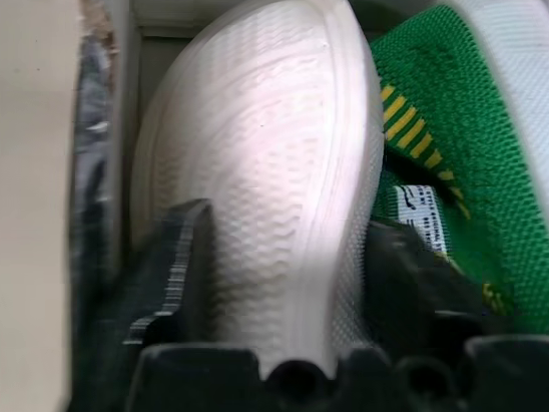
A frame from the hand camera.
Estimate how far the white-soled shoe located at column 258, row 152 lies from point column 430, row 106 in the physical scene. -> Approx. 5 centimetres
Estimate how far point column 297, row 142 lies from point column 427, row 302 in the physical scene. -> Approx. 5 centimetres
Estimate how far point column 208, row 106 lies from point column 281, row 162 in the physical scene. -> Approx. 3 centimetres
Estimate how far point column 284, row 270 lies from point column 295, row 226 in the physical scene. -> Approx. 1 centimetre
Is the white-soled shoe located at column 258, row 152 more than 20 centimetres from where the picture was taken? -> No
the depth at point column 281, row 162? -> Approx. 9 centimetres
